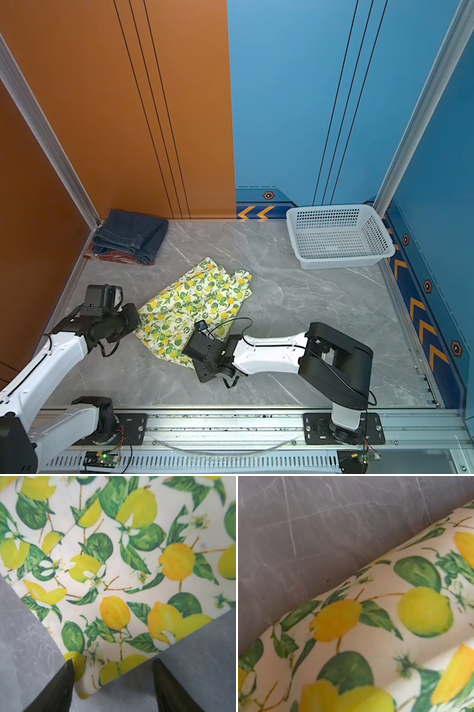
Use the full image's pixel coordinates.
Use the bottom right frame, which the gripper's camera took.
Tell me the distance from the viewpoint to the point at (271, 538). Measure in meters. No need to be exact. About 0.16 m.
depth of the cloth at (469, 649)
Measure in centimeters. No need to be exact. Looks like 12 cm.
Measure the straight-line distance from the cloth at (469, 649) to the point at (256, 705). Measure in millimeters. About 85 mm, straight-line.
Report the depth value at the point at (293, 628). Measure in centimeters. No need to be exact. That's 14 cm.
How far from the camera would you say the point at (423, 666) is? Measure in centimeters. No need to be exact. 11 cm, roughly.
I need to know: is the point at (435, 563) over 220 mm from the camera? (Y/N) N
